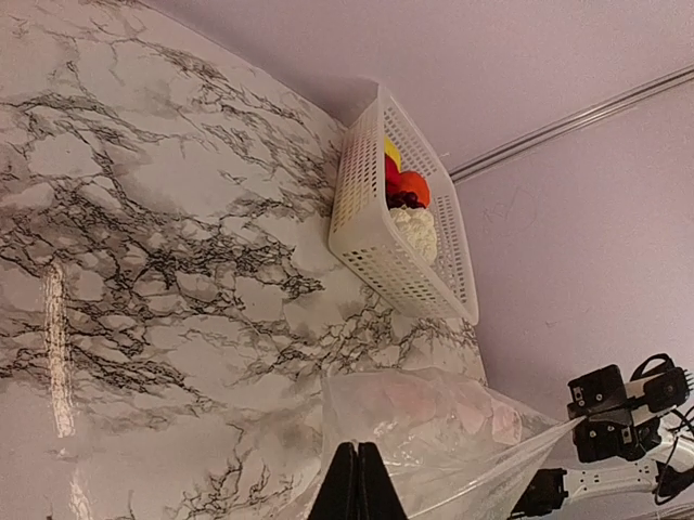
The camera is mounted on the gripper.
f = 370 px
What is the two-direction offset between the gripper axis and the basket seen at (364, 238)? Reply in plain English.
Move the gripper 10 mm to the right and 51 mm down.
